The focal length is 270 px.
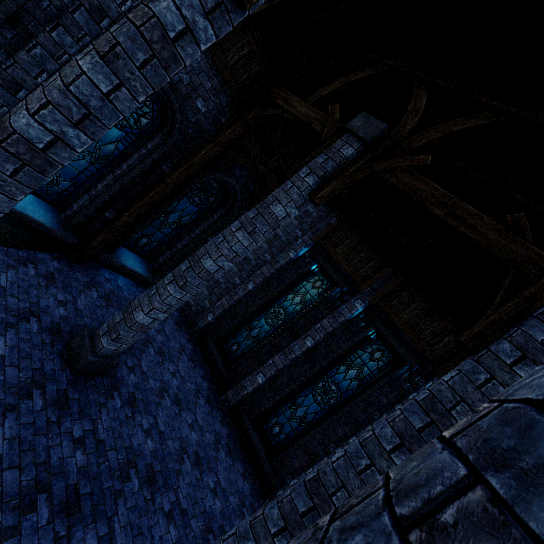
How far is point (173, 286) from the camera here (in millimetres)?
5090

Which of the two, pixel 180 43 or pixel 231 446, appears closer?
pixel 180 43

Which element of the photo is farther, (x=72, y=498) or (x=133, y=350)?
(x=133, y=350)

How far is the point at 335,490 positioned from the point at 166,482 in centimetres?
387

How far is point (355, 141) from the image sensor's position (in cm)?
491

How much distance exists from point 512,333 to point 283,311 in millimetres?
7185

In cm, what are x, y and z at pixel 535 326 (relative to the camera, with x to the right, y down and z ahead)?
(292, 61, 301)

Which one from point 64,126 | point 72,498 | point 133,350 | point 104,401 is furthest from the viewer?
point 133,350

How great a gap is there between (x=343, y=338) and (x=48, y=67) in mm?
9178

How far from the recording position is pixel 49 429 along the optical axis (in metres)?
4.15

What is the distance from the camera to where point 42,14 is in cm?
440

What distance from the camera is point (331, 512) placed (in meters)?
0.90

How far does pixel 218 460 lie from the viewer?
6969 millimetres

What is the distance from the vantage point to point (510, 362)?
2973 mm

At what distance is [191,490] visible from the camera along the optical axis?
564 centimetres

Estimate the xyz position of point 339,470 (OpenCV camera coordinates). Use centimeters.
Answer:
(78, 228, 312)

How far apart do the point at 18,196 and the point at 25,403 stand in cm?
323

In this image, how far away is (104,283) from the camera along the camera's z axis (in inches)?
306

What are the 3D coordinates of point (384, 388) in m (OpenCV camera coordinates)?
(3.14, 3.24, 7.59)

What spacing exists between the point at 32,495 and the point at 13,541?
462mm

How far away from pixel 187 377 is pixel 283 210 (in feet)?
19.8

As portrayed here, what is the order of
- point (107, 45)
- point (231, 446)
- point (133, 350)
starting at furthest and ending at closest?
1. point (231, 446)
2. point (133, 350)
3. point (107, 45)

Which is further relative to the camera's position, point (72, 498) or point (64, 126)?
point (72, 498)
